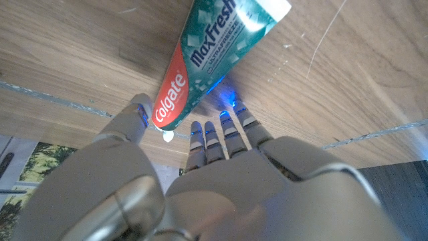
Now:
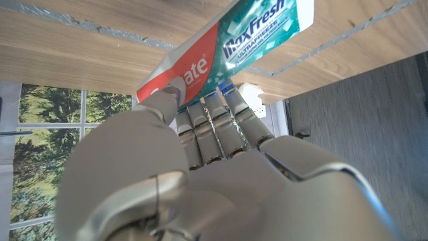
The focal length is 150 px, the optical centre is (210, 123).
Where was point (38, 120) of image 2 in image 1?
[37, 179]
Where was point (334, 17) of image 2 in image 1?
[320, 135]
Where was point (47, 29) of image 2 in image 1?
[83, 116]
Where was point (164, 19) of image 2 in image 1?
hidden
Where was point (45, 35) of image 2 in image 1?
[79, 118]
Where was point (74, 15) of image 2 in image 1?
[109, 111]
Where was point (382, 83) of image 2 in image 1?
[379, 166]
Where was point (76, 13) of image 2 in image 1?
[111, 111]
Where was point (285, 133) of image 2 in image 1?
hidden
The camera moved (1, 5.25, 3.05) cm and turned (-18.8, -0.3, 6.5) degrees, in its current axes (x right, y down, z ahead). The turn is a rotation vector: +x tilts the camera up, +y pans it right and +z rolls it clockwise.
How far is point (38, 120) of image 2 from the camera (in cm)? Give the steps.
In image 1: (37, 179)
Lens distortion: small, but non-square pixels can throw off triangulation
Depth: about 36.0 cm
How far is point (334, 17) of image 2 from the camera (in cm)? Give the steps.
In image 1: (320, 135)
Lens distortion: small, but non-square pixels can throw off triangulation
Depth: about 21.5 cm
